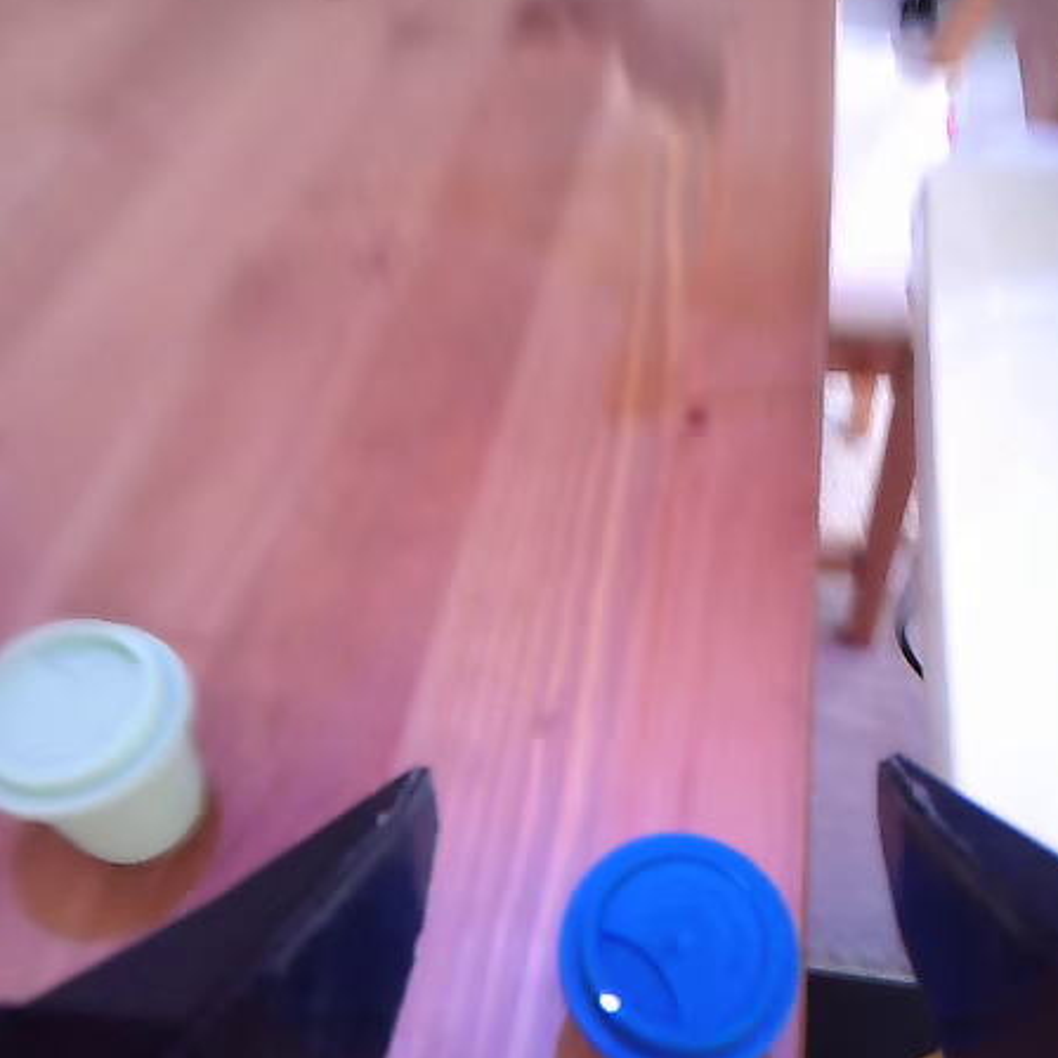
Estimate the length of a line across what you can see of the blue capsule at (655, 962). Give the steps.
True size ≈ 3.6 cm
Edges: (560, 962), (799, 962)
Size in the image = 799 - 560 = 239 px
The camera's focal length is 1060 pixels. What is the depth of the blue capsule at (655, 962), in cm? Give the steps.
Distance from the camera = focal length · true size / size in the image = 1060 · 3.6 / 239 = 16.0 cm
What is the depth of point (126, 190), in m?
0.344
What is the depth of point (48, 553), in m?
0.252
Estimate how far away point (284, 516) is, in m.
0.262
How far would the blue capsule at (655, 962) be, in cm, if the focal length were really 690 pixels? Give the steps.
Distance from the camera = focal length · true size / size in the image = 690 · 3.6 / 239 = 10.4 cm
